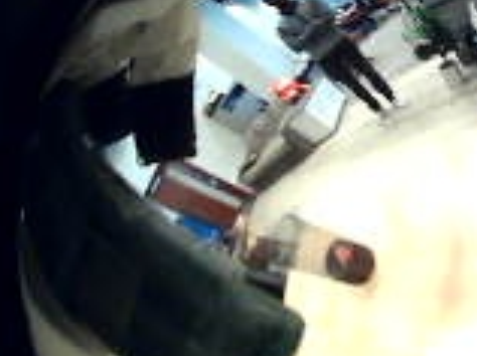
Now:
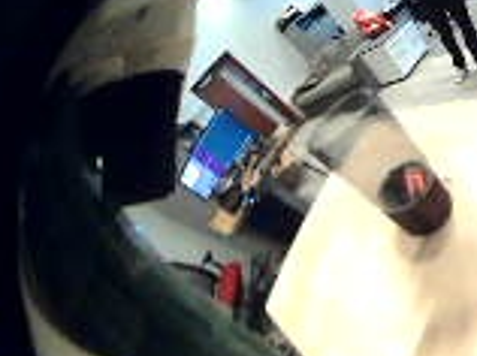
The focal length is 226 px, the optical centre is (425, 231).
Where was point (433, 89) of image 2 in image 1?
[360, 135]
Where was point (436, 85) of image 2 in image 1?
[362, 131]
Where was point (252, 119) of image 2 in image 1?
[207, 210]
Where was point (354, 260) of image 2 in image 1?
[328, 314]
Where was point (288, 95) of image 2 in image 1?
[234, 176]
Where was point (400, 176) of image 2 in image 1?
[329, 258]
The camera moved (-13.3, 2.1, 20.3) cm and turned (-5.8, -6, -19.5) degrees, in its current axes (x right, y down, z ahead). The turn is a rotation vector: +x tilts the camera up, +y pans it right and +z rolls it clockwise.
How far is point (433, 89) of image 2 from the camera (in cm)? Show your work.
Same point in image 1: (360, 135)
Lens distortion: too large to triangulate
Estimated depth ≈ 207.9 cm
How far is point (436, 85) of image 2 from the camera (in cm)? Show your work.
Same point in image 1: (362, 131)
Lens distortion: too large to triangulate
Estimated depth ≈ 208.4 cm
